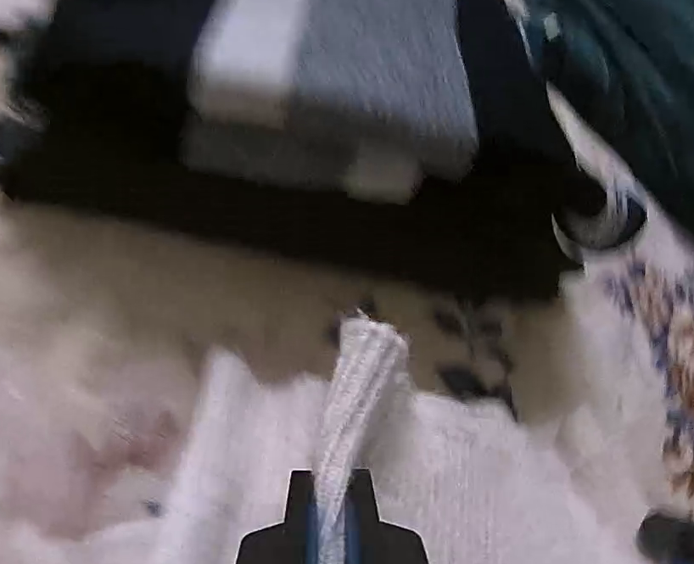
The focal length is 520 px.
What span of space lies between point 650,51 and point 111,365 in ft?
1.69

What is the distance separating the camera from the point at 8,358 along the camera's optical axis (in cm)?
17.5

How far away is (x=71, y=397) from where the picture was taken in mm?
181

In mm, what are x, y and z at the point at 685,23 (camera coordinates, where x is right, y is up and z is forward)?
(335, 267, 388)

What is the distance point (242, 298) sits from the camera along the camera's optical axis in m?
0.24

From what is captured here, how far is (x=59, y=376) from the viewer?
0.599 feet

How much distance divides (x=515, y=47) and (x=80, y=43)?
209 millimetres

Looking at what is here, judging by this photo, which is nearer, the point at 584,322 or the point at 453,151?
the point at 453,151

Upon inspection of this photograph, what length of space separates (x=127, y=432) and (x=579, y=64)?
0.45m

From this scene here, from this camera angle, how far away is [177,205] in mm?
222

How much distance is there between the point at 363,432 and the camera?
146 millimetres

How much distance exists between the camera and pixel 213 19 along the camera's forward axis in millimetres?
184

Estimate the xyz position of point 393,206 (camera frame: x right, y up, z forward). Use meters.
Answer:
(0.021, 0.035, 0.236)

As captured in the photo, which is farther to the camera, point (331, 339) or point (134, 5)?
point (331, 339)

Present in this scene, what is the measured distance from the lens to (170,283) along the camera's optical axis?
223 mm

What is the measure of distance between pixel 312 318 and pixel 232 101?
4.34 inches

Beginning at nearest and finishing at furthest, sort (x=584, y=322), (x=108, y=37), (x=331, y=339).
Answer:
(x=108, y=37) → (x=331, y=339) → (x=584, y=322)

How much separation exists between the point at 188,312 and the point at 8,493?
0.11m

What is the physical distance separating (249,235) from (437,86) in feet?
0.35

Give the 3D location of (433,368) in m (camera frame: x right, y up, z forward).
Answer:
(0.045, -0.044, 0.263)

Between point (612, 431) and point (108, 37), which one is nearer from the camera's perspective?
point (108, 37)

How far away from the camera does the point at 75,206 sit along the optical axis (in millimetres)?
211

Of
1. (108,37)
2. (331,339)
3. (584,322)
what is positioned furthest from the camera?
(584,322)
